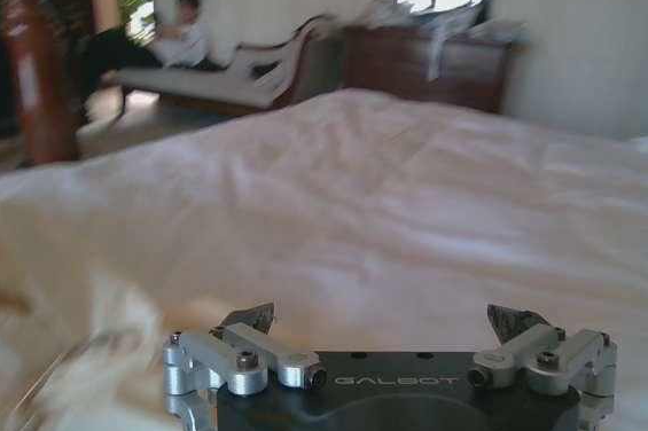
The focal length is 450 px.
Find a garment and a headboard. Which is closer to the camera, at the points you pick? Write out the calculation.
Garment: pixel (187, 51), depth ≈ 399.7 cm
Headboard: pixel (385, 60), depth ≈ 315.1 cm
Comparison: 315.1 < 399.7
Closer: headboard
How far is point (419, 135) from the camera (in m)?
1.205
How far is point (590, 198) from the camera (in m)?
0.807
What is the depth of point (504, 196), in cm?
79.9
